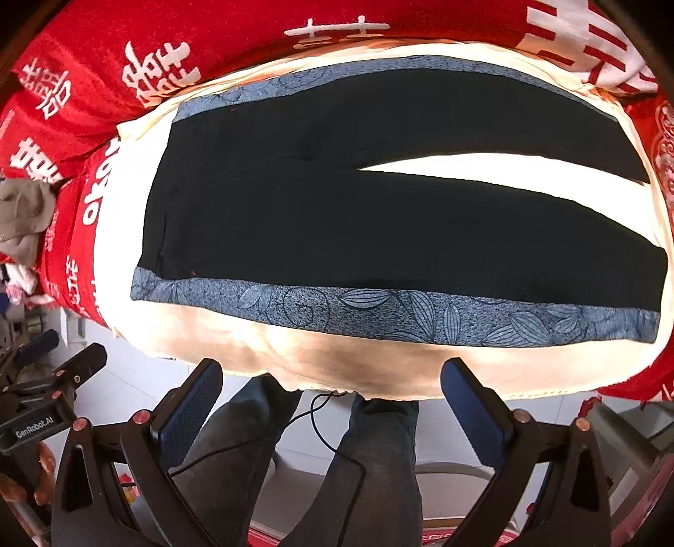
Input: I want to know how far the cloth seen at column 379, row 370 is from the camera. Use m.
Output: roughly 0.182 m
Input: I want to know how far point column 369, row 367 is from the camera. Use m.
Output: roughly 0.183 m
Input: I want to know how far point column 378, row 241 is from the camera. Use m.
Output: roughly 0.186 m
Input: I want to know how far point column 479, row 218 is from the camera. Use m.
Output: roughly 0.171 m
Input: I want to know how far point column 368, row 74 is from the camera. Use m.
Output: roughly 0.182 m
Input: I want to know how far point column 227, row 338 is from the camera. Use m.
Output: roughly 0.207 m
